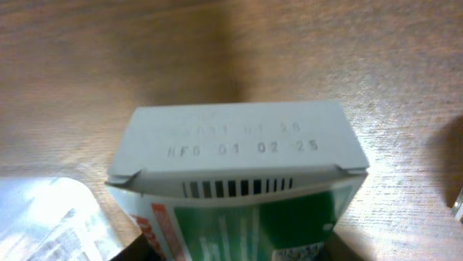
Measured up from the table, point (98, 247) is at 22 mm.
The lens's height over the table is 117 mm.
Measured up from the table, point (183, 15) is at 0 mm.
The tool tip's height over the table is 51 mm.
